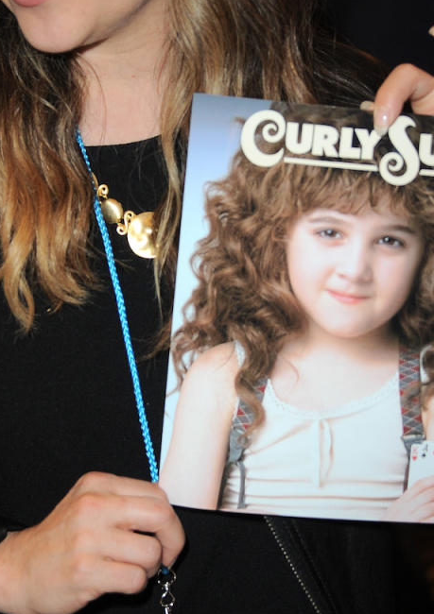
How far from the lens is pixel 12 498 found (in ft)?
3.71

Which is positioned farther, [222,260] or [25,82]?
[25,82]

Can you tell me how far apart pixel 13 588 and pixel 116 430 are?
175 millimetres

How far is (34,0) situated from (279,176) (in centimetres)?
27

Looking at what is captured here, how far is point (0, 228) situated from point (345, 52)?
0.39 metres

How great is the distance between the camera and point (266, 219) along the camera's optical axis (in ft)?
3.25

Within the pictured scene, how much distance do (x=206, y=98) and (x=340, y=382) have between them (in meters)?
0.25

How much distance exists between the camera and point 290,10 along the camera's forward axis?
1.21 meters

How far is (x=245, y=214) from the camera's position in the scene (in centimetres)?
99

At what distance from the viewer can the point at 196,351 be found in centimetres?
99

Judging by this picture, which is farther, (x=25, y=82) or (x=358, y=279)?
(x=25, y=82)

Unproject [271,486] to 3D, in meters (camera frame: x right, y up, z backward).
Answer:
(0.04, -0.14, -1.00)

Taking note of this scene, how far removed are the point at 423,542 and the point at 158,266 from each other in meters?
2.09

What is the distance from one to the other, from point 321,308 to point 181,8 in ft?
1.08

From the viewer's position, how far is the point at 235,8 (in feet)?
3.81

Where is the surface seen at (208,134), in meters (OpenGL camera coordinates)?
(-0.01, 0.14, -0.98)

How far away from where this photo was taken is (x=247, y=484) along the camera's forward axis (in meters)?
1.00

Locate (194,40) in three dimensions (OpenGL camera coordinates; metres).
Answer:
(-0.02, 0.25, -1.15)

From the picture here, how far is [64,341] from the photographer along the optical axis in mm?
1124

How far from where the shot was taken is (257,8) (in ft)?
3.88
